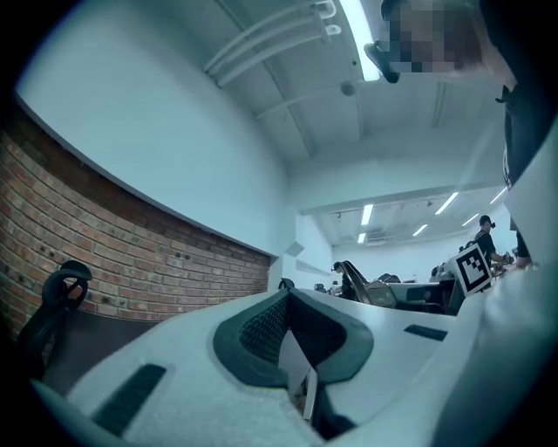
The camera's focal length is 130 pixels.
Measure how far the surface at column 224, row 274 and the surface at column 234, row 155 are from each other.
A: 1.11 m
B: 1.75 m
A
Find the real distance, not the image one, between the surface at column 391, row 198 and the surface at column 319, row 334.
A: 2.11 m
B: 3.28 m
A
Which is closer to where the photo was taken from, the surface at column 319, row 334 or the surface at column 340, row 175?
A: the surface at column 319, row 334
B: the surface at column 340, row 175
A
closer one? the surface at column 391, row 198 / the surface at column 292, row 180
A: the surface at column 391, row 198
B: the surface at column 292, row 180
A
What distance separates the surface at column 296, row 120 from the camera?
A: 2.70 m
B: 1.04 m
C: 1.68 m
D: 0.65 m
C
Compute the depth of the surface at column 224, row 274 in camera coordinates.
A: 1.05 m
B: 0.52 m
A
